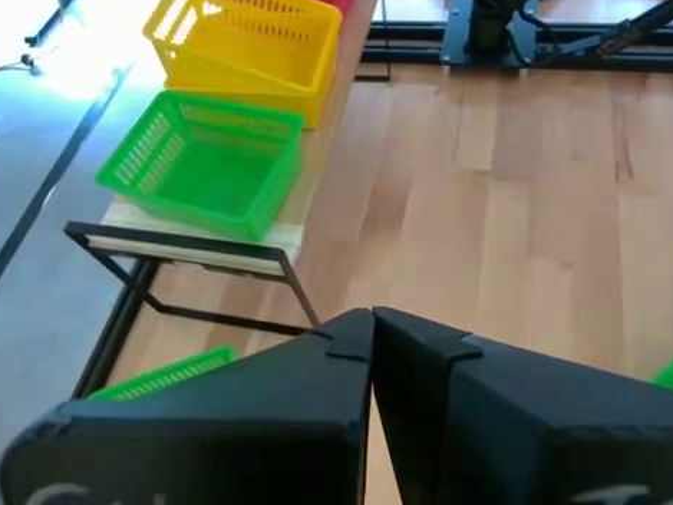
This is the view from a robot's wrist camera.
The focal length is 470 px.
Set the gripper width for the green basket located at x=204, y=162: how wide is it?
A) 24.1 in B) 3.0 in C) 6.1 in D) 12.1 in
C
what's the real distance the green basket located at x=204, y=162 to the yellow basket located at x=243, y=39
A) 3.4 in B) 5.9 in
B
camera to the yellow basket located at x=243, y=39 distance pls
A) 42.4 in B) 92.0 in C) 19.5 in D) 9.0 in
C
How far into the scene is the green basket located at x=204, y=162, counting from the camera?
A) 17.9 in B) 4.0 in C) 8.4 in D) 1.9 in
A
